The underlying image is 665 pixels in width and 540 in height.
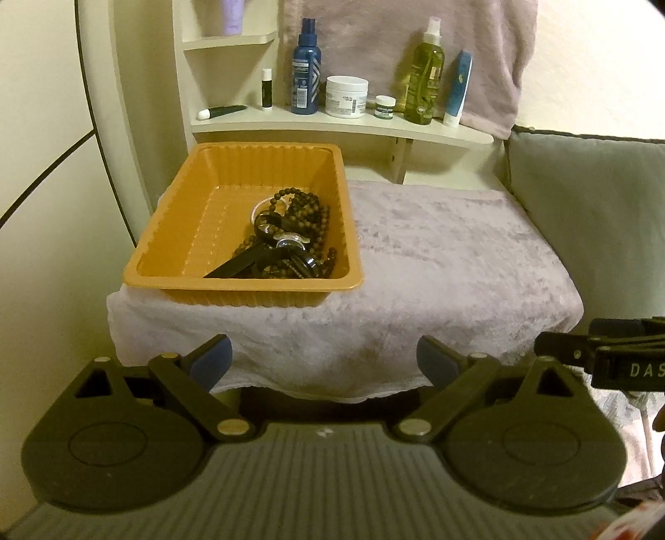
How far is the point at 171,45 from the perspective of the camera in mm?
368

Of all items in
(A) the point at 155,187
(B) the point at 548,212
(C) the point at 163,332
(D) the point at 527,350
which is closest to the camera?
(C) the point at 163,332

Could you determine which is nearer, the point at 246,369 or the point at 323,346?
the point at 323,346

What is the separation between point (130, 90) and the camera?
408 mm

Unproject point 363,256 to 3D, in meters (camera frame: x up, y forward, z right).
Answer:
(0.007, 0.357, 0.043)

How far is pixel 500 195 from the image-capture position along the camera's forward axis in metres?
0.49

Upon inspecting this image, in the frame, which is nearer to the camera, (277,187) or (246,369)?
(246,369)

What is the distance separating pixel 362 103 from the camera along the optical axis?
0.41 metres

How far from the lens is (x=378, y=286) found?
0.33m

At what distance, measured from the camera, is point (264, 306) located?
297 millimetres

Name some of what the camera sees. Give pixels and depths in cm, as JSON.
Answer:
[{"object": "dark tube", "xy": [220, 111], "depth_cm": 41.6}, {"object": "cream shelf", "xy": [332, 126], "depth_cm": 41.3}]

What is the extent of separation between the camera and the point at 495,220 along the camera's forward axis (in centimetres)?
43.7

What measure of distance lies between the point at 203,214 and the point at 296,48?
0.27 meters

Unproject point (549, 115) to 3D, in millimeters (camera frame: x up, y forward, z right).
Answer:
(318, 480, 479)

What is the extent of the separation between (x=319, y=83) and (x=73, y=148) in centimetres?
42.0

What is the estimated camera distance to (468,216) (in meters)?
0.44

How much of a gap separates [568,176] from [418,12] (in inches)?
13.56

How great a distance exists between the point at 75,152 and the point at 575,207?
2.637 feet
